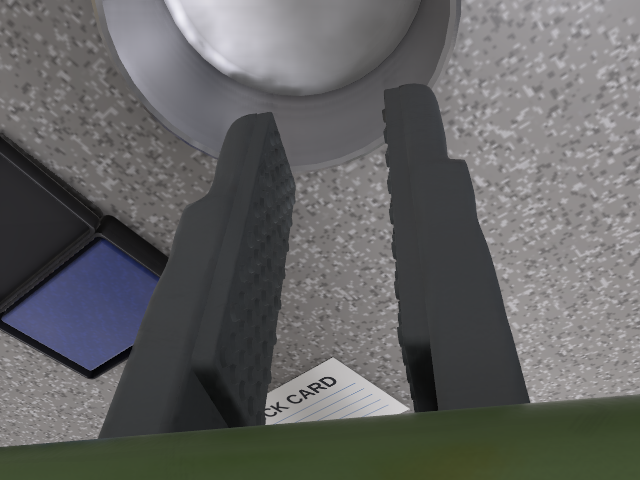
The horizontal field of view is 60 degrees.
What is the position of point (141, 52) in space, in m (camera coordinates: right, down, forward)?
(-0.058, -0.061, 0.182)

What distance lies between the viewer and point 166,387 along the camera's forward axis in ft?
0.236

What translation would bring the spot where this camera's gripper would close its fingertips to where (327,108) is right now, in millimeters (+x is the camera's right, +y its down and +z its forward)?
(-2, -18, 74)

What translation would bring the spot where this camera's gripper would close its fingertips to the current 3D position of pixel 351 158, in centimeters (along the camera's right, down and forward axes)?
(0.6, 0.5, 4.5)

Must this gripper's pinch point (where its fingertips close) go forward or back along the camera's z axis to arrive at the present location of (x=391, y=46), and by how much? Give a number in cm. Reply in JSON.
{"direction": "forward", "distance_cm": 7.1}

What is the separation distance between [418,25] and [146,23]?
0.094 m

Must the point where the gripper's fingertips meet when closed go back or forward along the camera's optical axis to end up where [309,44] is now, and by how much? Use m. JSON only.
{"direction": "forward", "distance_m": 0.074}

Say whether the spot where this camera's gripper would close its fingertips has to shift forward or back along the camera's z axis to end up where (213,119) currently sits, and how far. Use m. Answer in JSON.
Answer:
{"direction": "forward", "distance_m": 0.057}

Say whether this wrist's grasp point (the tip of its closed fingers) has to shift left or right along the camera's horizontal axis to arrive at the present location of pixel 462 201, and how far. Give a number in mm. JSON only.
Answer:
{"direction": "right", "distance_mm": 17}

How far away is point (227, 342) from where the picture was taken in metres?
0.081

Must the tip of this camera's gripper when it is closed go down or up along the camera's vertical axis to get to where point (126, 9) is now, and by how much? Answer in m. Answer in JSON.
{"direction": "up", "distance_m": 0.039}

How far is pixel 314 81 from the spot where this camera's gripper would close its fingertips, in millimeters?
89

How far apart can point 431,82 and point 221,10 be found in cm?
9.0

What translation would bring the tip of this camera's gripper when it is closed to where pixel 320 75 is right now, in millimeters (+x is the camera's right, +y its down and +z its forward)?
(-4, -33, 82)

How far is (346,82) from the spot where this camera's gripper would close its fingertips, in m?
0.087

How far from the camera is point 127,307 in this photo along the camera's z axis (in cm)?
30.6

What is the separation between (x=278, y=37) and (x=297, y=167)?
0.192 feet

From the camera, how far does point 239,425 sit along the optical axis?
0.279 ft

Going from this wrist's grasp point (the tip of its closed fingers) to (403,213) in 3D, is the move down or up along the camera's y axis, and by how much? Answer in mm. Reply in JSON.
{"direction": "down", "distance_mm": 28}

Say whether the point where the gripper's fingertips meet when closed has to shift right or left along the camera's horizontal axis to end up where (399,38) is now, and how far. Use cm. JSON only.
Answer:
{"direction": "right", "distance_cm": 2.5}
